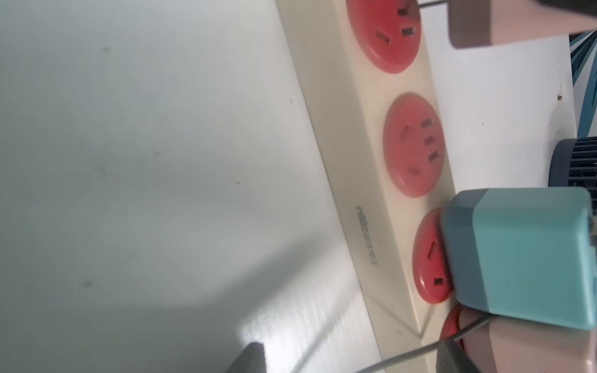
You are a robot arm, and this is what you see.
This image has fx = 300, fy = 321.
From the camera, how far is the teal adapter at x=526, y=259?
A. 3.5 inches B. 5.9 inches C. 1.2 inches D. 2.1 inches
A
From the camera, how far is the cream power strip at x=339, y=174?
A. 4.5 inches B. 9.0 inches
A
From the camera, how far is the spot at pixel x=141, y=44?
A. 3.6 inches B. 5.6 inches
A
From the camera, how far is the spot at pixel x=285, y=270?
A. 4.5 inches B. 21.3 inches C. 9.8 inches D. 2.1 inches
A
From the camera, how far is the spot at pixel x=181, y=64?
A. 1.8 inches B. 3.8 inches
B
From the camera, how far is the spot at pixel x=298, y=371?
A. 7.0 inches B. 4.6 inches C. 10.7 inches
B
